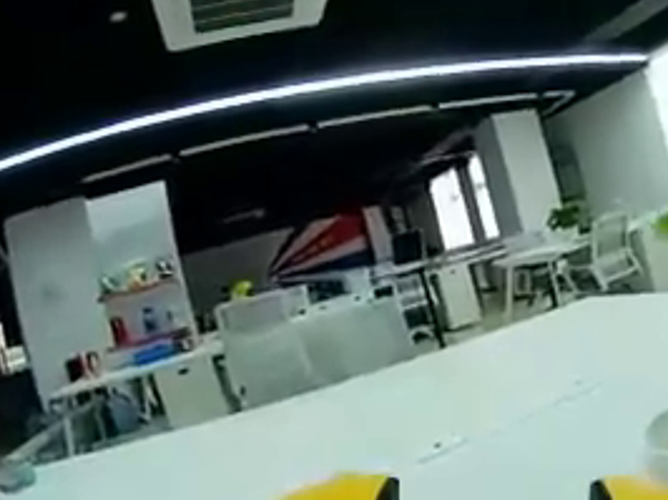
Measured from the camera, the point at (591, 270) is 378.3 centimetres away.
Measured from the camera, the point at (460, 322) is 577.3 centimetres away.
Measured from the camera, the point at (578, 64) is 472.8 centimetres away.
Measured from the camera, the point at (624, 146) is 565.9 centimetres away.
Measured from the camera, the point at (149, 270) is 404.5 centimetres away.
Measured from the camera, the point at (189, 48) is 309.9 centimetres away.
